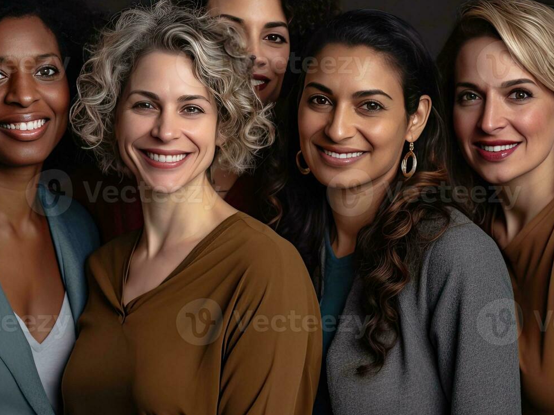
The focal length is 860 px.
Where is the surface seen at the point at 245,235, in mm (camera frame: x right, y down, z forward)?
(-98, 86, 2680)

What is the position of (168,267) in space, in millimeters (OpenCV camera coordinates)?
(-354, 195, 2793)

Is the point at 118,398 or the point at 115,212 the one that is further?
the point at 115,212

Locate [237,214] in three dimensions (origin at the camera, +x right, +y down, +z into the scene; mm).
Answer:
(-129, 24, 2780)

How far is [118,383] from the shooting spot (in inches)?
104

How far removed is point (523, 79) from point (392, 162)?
522 millimetres

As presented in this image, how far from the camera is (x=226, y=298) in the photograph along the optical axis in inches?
102

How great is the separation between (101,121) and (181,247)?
532 millimetres

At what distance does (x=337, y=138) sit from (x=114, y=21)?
1033mm

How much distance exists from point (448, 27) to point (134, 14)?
239 centimetres

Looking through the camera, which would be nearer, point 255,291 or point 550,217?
point 255,291

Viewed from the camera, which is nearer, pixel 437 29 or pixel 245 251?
pixel 245 251

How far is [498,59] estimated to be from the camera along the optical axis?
3.01m

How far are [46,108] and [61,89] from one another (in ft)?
0.35

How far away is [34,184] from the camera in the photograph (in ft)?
10.4

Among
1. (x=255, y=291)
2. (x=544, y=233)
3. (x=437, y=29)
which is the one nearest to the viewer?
(x=255, y=291)

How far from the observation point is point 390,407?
2.82m

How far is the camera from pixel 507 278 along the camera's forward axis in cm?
282

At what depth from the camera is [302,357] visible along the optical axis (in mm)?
2577

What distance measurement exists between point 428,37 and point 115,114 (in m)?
2.39

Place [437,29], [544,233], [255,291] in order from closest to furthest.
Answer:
[255,291]
[544,233]
[437,29]

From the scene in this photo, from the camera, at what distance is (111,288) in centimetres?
289

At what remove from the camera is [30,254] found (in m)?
3.06
